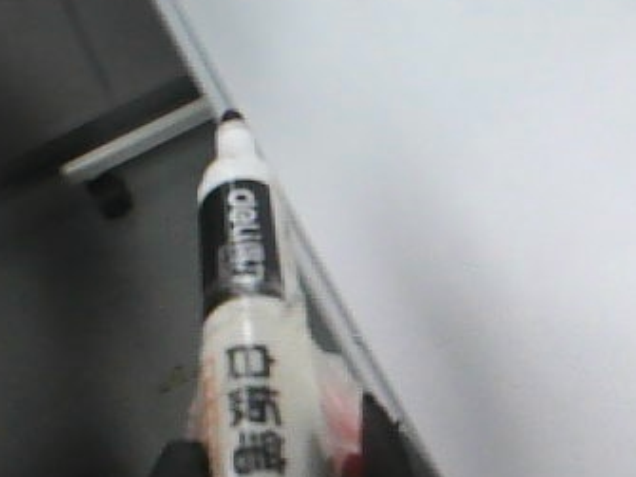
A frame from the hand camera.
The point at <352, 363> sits 46.8 centimeters from the camera.
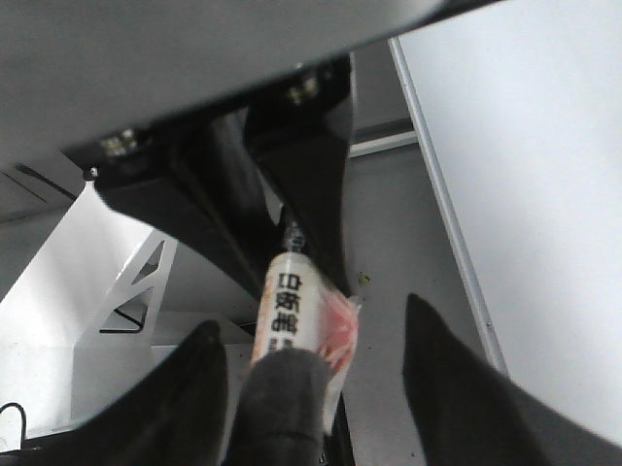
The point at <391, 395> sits 106.4 centimeters from the camera.
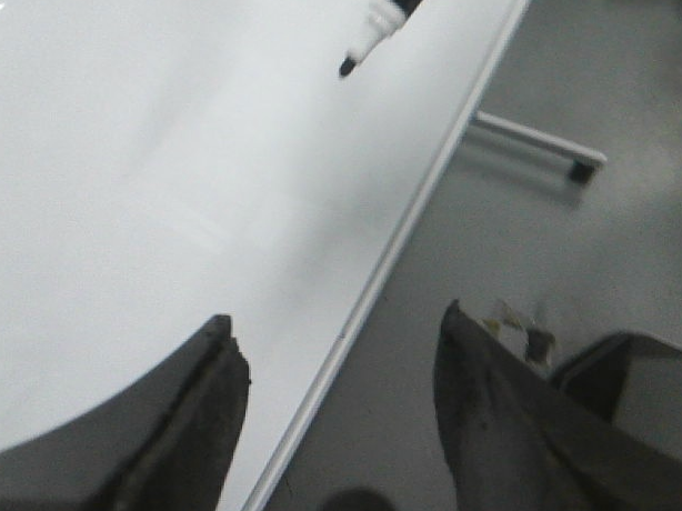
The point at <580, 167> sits 128.3 centimeters from the camera.
